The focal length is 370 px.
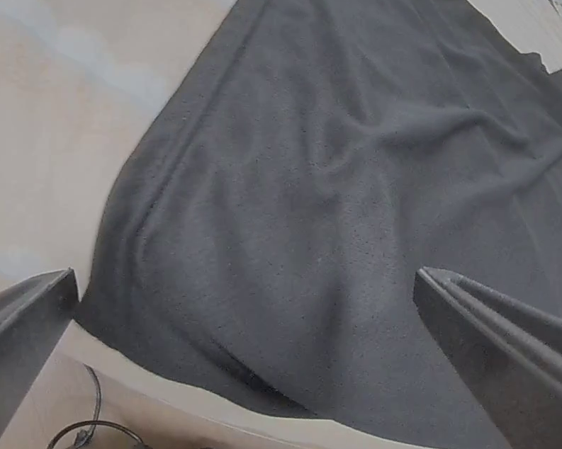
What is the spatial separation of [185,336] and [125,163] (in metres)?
0.06

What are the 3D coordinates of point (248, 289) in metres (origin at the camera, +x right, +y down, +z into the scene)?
(-0.011, 0.022, 0.129)

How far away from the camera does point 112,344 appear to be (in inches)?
4.79

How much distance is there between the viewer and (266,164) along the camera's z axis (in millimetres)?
143

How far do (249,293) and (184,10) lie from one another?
12.1cm

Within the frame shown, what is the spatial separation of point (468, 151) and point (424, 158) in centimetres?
6.0

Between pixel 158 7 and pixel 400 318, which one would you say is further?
pixel 400 318

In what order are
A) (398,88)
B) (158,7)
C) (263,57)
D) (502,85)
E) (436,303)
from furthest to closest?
(502,85), (398,88), (263,57), (158,7), (436,303)

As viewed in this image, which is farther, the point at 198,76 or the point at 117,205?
the point at 198,76

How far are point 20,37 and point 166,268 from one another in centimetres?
9.6

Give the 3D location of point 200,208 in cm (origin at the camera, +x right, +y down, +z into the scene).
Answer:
(-2.7, -0.5, 12.5)

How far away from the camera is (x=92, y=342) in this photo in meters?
0.12

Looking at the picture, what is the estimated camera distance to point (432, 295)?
0.10m

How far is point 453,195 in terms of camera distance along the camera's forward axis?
214 mm

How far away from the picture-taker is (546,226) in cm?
30.0

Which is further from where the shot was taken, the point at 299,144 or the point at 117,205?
the point at 299,144

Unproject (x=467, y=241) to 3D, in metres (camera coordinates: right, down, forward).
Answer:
(0.110, 0.015, 0.215)

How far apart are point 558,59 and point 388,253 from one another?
0.81 metres

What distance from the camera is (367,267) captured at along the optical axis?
159 millimetres

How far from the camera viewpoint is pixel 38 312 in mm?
79

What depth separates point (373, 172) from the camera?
17.4cm

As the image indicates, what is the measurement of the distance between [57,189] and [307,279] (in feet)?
0.30

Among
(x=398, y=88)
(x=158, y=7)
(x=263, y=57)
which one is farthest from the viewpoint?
(x=398, y=88)
